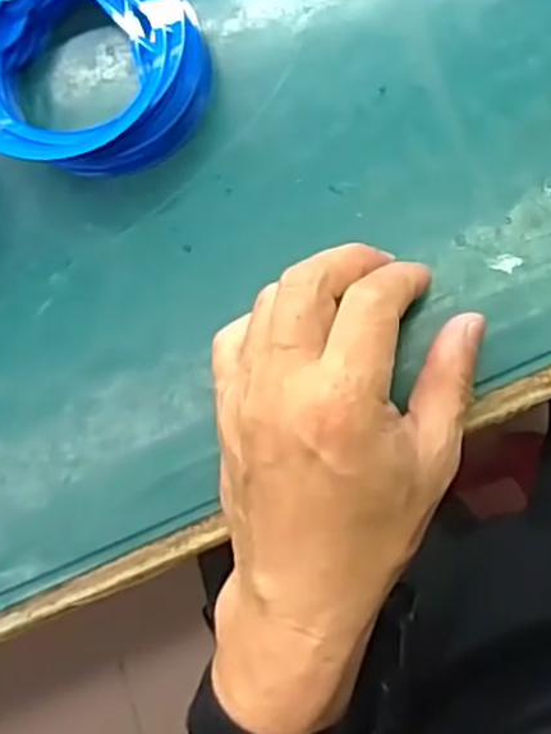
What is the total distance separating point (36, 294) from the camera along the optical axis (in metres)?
0.382

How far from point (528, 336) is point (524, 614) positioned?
8.98 inches

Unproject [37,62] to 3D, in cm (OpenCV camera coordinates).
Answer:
(-11.1, -14.5, 38.9)

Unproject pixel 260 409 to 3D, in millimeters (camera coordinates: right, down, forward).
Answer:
(-4, 14, 310)

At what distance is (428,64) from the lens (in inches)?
13.98

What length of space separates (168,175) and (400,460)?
0.562 ft

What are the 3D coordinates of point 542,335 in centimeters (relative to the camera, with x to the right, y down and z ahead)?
(11.6, -1.3, 34.4)

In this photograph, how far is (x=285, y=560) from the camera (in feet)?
1.033

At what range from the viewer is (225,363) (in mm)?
339

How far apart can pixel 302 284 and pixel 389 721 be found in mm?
183

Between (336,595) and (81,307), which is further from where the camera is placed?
(81,307)

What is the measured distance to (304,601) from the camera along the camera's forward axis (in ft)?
1.030

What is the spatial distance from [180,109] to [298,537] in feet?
0.616

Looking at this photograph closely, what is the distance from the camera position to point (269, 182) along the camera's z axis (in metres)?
0.368

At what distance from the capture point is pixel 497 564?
54.2 cm

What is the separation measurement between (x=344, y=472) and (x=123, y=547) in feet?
0.389

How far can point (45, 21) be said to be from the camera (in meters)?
0.376

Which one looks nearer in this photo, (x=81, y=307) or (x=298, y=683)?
(x=298, y=683)

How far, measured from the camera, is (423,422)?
31.9 centimetres

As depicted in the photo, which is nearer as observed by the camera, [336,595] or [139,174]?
[336,595]

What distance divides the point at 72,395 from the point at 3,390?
0.029 meters
